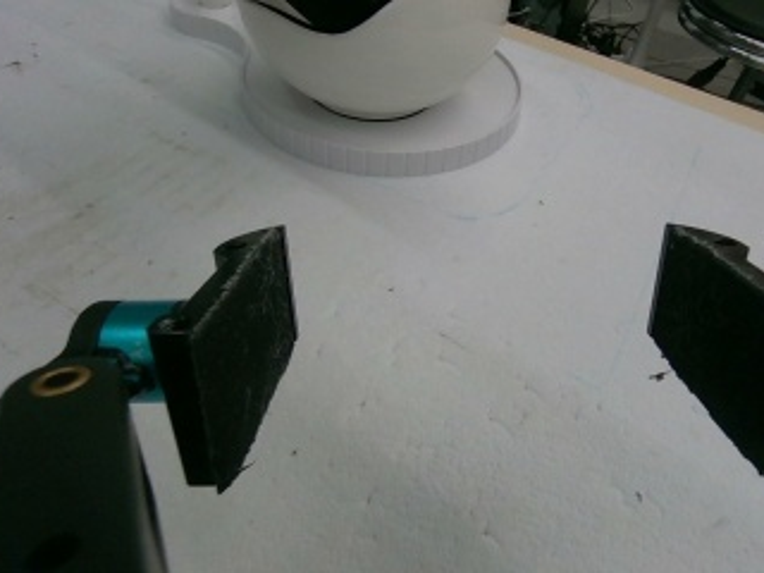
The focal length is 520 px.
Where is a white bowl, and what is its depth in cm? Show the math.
Location: (380, 70)
Edges: (266, 59), (488, 59)
Size in pixels = 488 - 266 = 222 px
Real size ≈ 10.8 cm
Distance from the camera = focal length × real size / size in pixels = 520 × 10.8 / 222 = 25.3 cm
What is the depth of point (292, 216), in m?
0.242
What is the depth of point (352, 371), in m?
0.192
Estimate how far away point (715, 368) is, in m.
0.095
